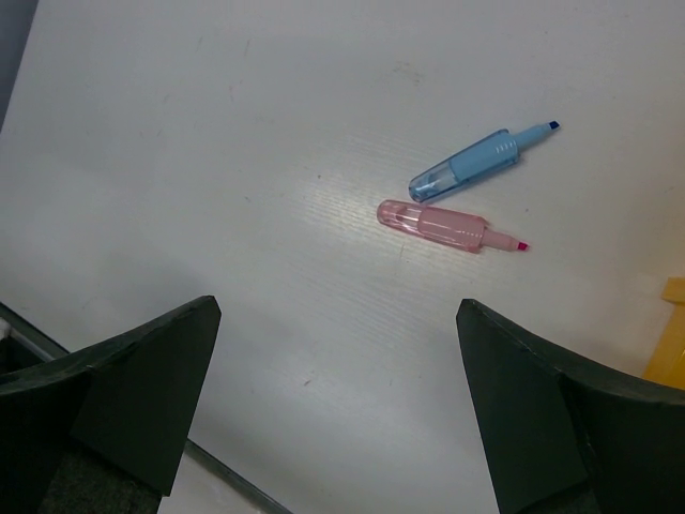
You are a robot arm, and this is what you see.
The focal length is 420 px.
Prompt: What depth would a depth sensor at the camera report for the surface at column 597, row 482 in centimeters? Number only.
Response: 6.7

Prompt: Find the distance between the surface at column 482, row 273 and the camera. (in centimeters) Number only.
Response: 31.1

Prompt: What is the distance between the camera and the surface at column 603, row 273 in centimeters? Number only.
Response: 28.1

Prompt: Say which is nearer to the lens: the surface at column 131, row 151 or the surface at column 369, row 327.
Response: surface at column 369, row 327

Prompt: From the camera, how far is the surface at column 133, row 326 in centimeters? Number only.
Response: 44.6

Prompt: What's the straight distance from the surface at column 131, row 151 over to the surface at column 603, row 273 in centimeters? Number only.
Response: 47.3

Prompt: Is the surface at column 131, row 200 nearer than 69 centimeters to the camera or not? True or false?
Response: True

